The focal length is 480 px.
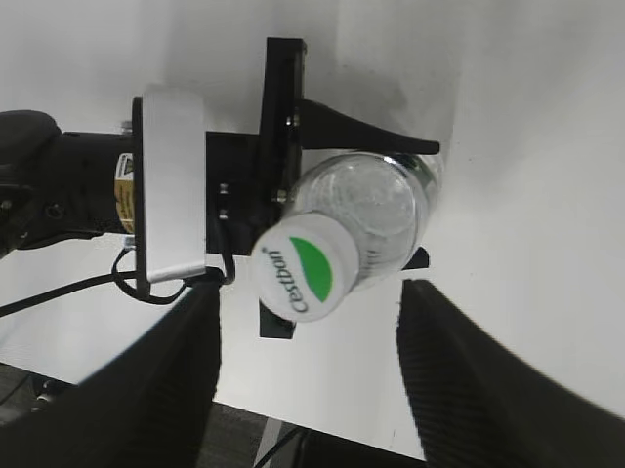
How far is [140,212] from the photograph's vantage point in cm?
17.6

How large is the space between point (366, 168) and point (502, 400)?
14.4 cm

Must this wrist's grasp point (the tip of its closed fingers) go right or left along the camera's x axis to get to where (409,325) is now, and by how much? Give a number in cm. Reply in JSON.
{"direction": "right", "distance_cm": 2.3}

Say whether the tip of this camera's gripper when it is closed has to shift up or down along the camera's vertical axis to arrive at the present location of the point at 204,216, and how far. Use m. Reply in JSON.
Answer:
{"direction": "up", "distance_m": 0.025}

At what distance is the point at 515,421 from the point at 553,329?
0.263 m

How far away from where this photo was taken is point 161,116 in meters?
0.167

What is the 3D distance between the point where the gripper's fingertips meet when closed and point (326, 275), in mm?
20

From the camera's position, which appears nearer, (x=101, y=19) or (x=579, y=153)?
(x=579, y=153)

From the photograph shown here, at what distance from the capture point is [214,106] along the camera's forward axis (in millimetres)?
328

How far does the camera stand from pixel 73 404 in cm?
6.9

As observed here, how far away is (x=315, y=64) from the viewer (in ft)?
0.976

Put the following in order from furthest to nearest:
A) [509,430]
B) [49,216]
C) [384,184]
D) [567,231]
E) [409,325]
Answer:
1. [567,231]
2. [49,216]
3. [384,184]
4. [409,325]
5. [509,430]

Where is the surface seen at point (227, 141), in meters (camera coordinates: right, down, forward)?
(-0.042, -0.036, 0.231)

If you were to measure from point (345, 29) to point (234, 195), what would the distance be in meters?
0.132

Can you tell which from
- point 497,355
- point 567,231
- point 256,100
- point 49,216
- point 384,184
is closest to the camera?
point 497,355

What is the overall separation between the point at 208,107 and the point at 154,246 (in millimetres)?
175

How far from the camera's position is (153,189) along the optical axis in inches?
6.77

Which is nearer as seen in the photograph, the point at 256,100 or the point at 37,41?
the point at 256,100

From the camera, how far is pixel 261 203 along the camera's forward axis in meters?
0.224

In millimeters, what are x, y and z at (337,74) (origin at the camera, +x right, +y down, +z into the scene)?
(14, -87, 295)

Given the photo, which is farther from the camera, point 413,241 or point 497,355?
point 413,241

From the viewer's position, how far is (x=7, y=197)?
22.9cm

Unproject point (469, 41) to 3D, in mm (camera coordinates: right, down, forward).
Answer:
(85, -97, 267)

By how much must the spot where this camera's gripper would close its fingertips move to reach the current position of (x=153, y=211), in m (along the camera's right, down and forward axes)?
(-0.057, -0.027, 0.053)

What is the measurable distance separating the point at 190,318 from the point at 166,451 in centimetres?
2.5

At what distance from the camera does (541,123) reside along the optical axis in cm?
26.7

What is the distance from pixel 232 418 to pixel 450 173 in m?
1.284
